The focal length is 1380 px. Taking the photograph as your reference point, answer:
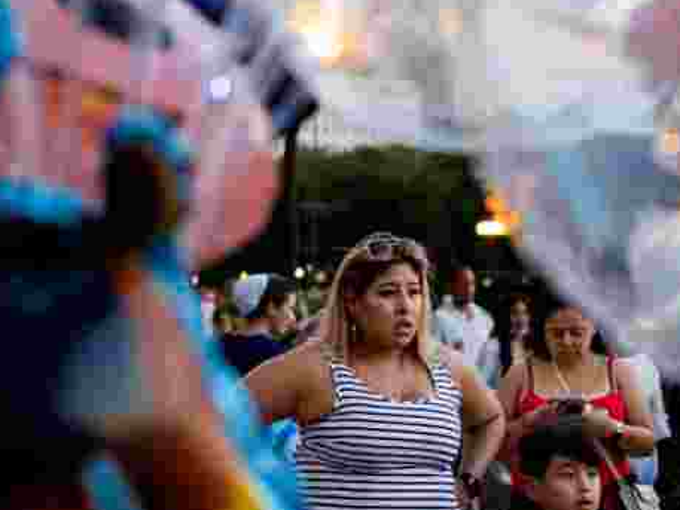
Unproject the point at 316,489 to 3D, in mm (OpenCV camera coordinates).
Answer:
(-41, 421, 2510)

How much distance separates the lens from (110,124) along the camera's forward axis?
0.94 meters

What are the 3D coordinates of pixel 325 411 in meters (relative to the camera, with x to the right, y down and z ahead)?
(-0.03, 0.28, 2.54)

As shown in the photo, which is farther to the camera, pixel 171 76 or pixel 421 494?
pixel 421 494

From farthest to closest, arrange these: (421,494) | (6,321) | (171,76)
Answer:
(421,494) → (171,76) → (6,321)

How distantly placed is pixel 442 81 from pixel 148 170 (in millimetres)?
432

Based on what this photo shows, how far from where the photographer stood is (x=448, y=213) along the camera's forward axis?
26.9 metres

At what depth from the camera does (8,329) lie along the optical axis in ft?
2.77

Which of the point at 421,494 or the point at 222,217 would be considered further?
the point at 421,494

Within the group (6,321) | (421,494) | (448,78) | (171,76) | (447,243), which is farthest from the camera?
(447,243)

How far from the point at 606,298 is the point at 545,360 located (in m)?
2.07

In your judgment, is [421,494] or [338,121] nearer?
[338,121]

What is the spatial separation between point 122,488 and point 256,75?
33cm

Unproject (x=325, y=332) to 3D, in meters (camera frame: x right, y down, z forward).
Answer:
(-0.03, 0.15, 2.70)

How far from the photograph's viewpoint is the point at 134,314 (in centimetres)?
88

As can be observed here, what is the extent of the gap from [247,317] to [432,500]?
7.99 feet

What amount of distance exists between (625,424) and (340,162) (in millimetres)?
25651

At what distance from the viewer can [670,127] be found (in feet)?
3.88

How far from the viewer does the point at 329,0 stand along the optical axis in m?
1.14

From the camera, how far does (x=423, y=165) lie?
26.5 m

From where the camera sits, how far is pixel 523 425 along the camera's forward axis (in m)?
2.83

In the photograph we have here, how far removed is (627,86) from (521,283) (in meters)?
5.98

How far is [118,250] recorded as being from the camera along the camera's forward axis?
87 centimetres
